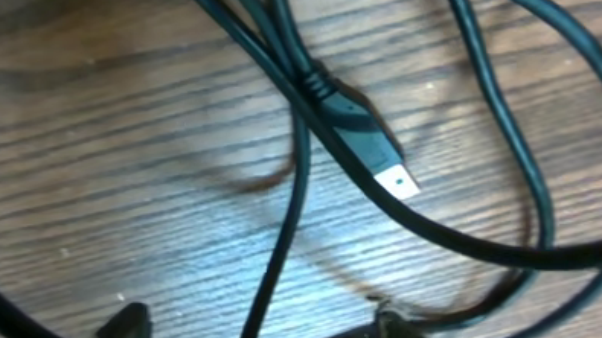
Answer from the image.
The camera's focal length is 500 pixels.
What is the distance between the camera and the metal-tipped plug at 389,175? Looks like 0.150 m.
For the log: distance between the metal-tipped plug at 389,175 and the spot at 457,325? About 0.070 m, straight-line.
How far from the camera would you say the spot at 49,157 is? Around 0.129 m.
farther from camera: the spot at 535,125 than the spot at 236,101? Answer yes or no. yes
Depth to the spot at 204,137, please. Around 0.135 m.
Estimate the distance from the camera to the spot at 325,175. 0.147 m.
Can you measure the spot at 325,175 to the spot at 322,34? That's roughly 0.041 m.
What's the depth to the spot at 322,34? Estimated at 0.129 m.
